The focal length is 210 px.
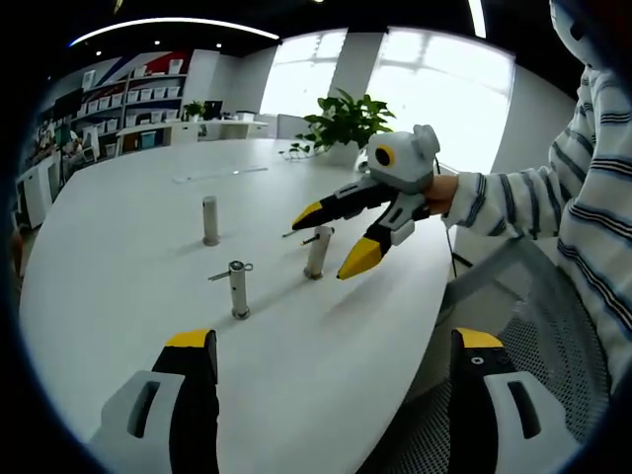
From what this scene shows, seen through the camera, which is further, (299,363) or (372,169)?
(372,169)

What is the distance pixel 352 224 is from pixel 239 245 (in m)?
0.223

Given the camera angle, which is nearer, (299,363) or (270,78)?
(299,363)

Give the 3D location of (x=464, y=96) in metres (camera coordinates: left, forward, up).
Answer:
(-1.522, 1.563, 1.650)

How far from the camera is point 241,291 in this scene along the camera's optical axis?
0.540 ft

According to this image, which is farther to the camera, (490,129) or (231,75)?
(231,75)

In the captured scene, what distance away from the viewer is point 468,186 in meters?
0.223

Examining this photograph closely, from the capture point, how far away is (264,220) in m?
0.345

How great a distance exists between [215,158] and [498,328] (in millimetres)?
2292

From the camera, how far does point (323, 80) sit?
256.9cm

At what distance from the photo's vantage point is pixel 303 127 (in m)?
1.625

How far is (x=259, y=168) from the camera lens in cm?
59.9

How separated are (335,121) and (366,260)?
32.16 inches

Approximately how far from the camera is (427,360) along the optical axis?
1.000 meters

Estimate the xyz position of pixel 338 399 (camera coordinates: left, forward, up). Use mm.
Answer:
(-7, 138, -130)

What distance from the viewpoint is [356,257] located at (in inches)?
7.36

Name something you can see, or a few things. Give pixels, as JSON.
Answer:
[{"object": "striped sleeve", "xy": [533, 213]}]

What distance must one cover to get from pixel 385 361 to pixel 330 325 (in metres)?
0.069
